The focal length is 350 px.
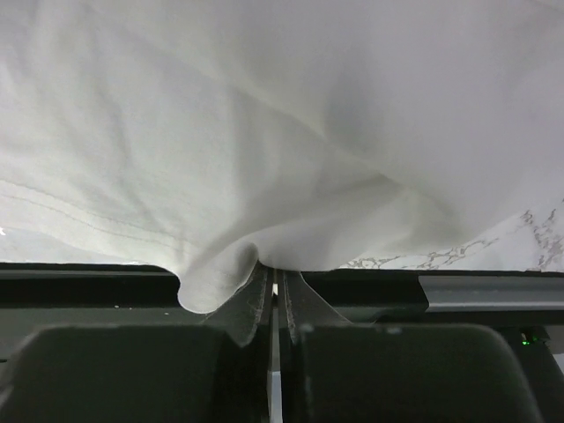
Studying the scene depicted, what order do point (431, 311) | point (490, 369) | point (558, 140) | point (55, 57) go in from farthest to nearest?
point (431, 311), point (558, 140), point (55, 57), point (490, 369)

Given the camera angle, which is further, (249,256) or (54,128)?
(249,256)

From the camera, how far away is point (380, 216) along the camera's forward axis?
12.7cm

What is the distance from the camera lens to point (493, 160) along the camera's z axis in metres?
0.11

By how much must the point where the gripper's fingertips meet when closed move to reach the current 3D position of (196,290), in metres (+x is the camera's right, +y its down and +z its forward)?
(-0.036, 0.014, 0.006)

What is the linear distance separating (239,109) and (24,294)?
0.480 ft

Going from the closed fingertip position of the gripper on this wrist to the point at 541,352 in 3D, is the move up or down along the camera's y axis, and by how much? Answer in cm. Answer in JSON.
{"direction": "down", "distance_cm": 6.9}

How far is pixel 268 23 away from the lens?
7.7 cm

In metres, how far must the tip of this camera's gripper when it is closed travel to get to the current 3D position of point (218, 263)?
0.03

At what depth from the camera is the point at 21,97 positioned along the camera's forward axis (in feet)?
0.28

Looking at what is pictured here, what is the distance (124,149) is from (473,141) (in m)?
0.11

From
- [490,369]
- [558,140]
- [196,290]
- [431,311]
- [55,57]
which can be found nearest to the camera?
[490,369]

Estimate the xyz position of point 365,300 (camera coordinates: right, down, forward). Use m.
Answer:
(0.049, 0.051, 0.200)

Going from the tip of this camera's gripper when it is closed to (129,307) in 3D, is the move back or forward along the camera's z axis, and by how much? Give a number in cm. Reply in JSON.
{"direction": "forward", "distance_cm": 2.4}

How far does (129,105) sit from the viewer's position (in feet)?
0.29

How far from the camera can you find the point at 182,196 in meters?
0.11

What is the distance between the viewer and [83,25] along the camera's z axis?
0.246 feet

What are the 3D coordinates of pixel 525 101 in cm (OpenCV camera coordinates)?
(7.1, -3.2, 9.8)

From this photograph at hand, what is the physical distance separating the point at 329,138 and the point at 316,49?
28 millimetres

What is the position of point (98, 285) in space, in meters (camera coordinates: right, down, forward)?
(-0.091, 0.037, 0.171)

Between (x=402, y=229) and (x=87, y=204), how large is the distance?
0.375ft

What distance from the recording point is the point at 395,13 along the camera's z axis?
78 millimetres

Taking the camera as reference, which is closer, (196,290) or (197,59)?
(197,59)

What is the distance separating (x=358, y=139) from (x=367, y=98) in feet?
0.05

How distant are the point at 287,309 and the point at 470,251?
4.59 inches

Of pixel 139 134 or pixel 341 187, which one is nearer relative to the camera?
pixel 139 134

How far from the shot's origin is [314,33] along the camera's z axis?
8.0 cm
